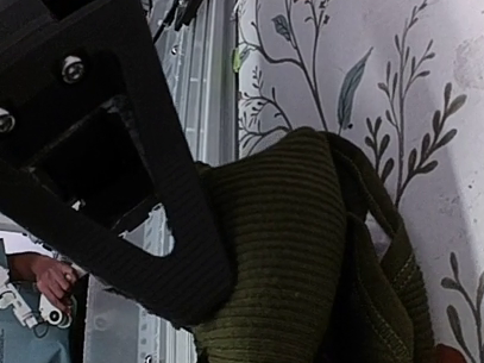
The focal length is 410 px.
- How should I move — left/right, up/down — so the gripper aims at the cloth at 319,346 in centimeters?
- right 1.1 cm / up 1.6 cm
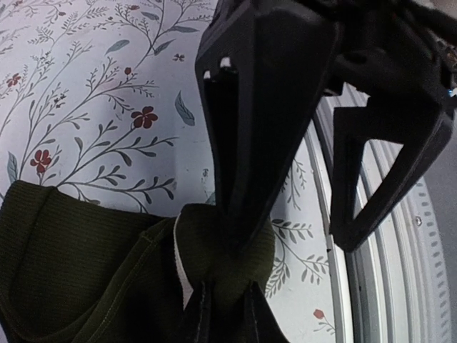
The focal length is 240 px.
- How should I move — left/right, up/down — so the gripper aims at the underwear in centimeters?
- left 6.3 cm / up 0.1 cm
